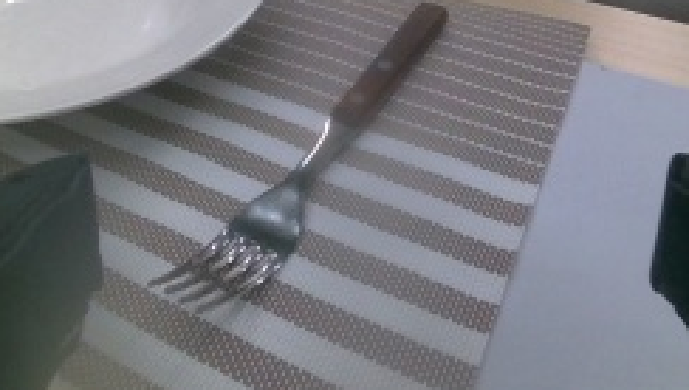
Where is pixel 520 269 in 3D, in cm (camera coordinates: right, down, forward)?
(5.6, 2.3, 20.1)

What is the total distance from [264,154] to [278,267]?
5.4 centimetres

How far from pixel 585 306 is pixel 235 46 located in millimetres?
187

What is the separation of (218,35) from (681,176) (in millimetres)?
176

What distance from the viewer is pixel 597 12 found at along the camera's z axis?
1.159ft

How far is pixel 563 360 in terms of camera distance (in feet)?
0.590

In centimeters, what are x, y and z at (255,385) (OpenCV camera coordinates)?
(-2.4, 5.1, 17.1)

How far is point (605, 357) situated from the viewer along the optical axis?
0.595 feet

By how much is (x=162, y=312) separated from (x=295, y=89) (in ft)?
0.385

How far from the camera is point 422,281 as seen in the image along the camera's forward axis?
197 mm

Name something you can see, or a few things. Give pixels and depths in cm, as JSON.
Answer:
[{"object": "fork", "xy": [312, 170], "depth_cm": 22.8}]

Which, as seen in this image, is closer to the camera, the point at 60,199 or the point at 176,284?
the point at 60,199

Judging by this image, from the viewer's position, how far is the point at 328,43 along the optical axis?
0.948 feet

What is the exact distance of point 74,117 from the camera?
0.803 ft

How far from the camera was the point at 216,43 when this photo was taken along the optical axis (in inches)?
8.62

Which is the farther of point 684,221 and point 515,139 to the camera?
point 515,139

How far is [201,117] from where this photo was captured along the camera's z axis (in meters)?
0.247

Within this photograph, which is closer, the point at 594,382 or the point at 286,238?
the point at 594,382
